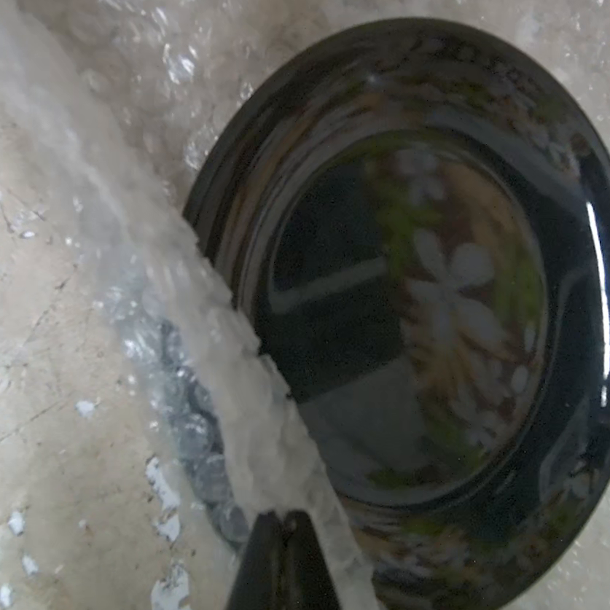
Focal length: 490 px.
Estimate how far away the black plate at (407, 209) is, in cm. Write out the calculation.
Actual span ≈ 15.2 cm
Edge pixels: (323, 41), (574, 537)
Span in the image = √((574 - 323)² + (537 - 41)²) = 556 px
Distance = focal length × actual span / span in the image = 490 × 15.2 / 556 = 13.4 cm
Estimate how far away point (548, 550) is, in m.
0.144
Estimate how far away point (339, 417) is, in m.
0.136
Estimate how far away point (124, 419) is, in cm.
12.0
